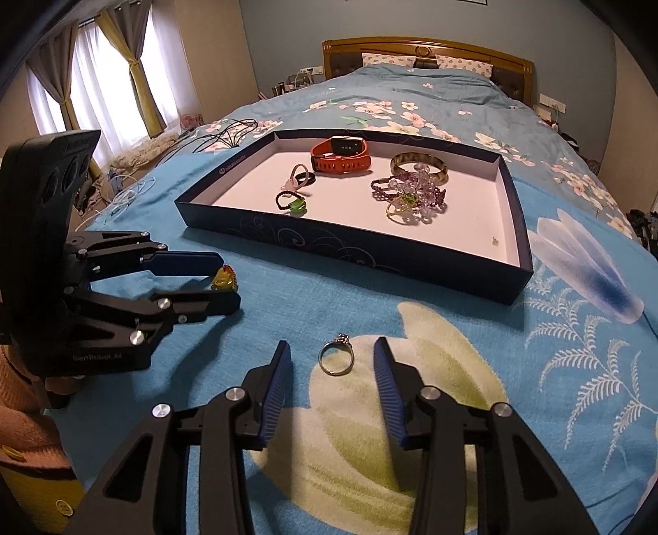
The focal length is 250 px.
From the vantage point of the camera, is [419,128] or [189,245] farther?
[419,128]

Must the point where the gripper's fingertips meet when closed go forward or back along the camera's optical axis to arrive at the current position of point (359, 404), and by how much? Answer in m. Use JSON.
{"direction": "back", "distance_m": 0.018}

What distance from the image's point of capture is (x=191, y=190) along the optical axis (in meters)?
0.222

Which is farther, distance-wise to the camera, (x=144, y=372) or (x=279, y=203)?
(x=279, y=203)

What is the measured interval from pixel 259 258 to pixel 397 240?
0.337 ft

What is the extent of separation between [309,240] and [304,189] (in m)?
0.096

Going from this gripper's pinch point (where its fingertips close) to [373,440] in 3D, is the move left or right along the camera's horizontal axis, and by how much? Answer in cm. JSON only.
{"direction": "right", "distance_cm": 1.9}

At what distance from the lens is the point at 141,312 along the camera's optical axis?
95mm

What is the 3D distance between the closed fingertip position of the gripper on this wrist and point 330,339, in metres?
0.009

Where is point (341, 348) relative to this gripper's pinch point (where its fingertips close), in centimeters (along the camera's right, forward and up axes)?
(0.5, 0.2, 0.3)

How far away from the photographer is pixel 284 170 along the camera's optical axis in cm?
27.5

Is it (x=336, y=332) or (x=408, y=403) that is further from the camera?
(x=336, y=332)

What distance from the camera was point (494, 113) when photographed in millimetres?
772

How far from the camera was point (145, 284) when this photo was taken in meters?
0.184

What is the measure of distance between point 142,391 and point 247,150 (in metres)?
0.287

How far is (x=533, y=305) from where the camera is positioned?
12.7cm

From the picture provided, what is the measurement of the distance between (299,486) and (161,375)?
109 mm

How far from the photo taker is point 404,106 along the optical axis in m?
0.671

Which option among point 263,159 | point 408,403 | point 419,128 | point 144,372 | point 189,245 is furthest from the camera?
point 419,128

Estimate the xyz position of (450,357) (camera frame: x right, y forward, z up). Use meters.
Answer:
(0.063, 0.118, -0.038)

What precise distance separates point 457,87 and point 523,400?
5.893 ft

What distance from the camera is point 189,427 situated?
2.39 inches

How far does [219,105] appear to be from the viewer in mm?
1906

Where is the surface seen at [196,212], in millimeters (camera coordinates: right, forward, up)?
(-124, 203, 67)

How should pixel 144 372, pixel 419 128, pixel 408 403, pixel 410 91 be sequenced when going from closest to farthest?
pixel 408 403 < pixel 144 372 < pixel 419 128 < pixel 410 91

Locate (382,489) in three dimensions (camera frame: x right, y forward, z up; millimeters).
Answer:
(23, 82, -90)

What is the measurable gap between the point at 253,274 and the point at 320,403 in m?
0.102
